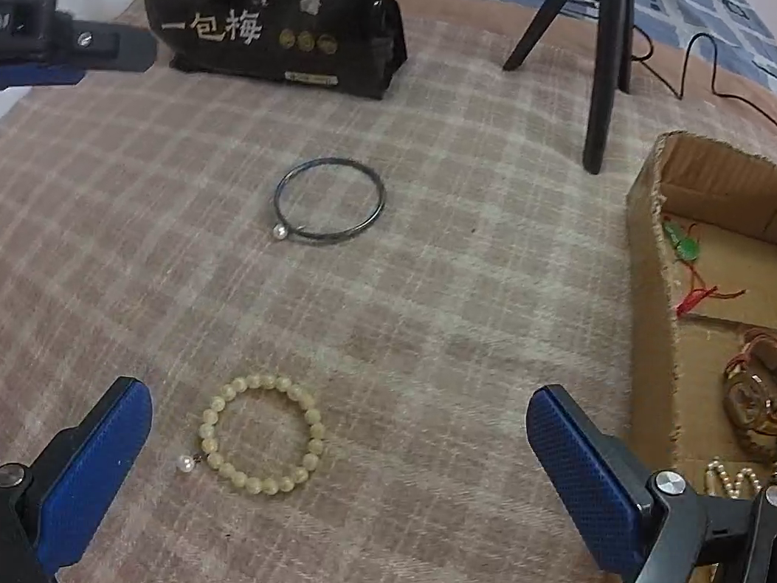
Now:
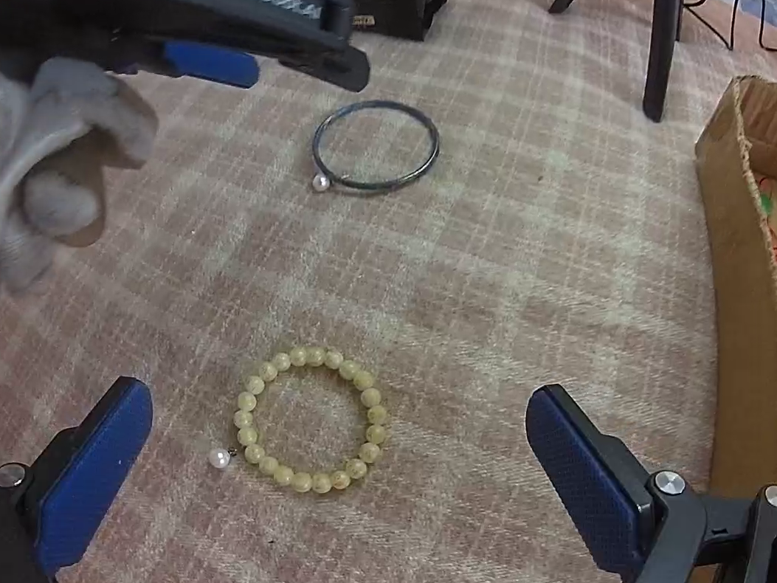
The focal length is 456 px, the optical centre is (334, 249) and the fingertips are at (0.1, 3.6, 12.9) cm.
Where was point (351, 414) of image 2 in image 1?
[296, 429]
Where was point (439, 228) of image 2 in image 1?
[378, 274]
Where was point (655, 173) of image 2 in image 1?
[584, 223]
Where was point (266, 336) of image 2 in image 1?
[228, 363]
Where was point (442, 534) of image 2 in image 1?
[371, 533]
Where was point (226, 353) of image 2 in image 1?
[194, 376]
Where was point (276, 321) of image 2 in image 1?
[236, 350]
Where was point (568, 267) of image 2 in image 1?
[492, 309]
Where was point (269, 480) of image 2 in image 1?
[227, 483]
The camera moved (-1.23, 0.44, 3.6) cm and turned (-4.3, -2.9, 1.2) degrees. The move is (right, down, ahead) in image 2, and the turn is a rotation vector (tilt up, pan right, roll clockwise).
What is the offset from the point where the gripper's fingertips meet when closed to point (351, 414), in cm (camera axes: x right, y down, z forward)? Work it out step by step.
Match in image 1: (296, 429)
Lens distortion: too large to triangulate
Estimated depth ~ 17.1 cm
Right of the camera ~ 0.7 cm
Down from the camera ~ 6.5 cm
Offset = (right, down, depth) - fingertips = (0.7, 6.5, 17.1) - (0.1, 3.6, 12.9) = (0.6, 2.9, 4.2) cm
Would the fingertips close on that exact spot? no
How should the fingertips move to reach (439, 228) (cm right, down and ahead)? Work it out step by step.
Match in image 1: (378, 274)
Lens distortion: small
With the camera's turn undone = (378, 274) rotated by (4.3, 2.9, -1.2) degrees = (402, 239)
Parallax in x = 402 - 439 = -37 px
Pixels from centre = 402 - 334 = 68 px
Depth = (focal length * move right - pixels from centre * move ahead) / parallax = (456 * (-1.23) - 68 * 3.6) / (-37) = (-560.88 - 244.8) / (-37) = -805.68 / (-37) = 21.8 cm
Right of the camera = (x - centre x) * depth / focal length = (439 - 334) * 21.8 / 456 = 5.0 cm
Down from the camera = (y - centre y) * depth / focal length = (228 - 249) * 21.8 / 456 = -1.0 cm
Offset = (right, down, depth) - fingertips = (5.0, -1.0, 21.8) - (0.1, 3.6, 12.9) = (4.9, -4.6, 8.9) cm
Would the fingertips close on that exact spot? no
